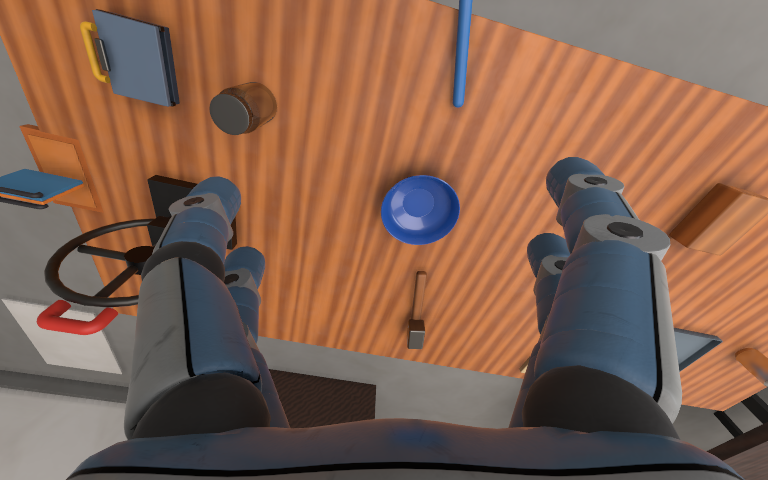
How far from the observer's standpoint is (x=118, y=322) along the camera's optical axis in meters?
2.172

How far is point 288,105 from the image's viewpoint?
0.589 meters

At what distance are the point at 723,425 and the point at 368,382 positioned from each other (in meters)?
3.587

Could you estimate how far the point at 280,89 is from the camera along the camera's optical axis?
57.3 cm

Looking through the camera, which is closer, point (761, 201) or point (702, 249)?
point (761, 201)

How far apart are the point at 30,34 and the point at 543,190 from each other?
42.21 inches

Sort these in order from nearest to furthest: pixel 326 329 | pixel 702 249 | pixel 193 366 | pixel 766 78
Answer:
1. pixel 193 366
2. pixel 702 249
3. pixel 326 329
4. pixel 766 78

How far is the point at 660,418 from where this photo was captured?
37mm

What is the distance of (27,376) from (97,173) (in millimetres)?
3423

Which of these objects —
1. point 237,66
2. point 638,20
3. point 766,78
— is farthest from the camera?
point 766,78

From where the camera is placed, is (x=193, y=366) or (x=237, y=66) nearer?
(x=193, y=366)

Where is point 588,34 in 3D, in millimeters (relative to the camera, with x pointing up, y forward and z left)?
(816, 1143, -812)

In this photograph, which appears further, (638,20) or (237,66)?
(638,20)

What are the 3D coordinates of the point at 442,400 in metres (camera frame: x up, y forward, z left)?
(-1.510, 2.709, -0.550)

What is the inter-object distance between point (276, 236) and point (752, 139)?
3.601 ft

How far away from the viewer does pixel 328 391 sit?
2.436m

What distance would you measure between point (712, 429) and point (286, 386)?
4.238m

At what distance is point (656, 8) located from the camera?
1095 mm

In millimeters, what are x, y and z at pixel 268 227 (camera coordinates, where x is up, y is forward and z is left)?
(33, 754, 303)

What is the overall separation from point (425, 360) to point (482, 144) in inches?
31.08

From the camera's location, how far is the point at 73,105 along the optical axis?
597 mm

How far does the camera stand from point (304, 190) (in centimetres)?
69.4

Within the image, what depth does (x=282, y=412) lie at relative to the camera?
8.2cm
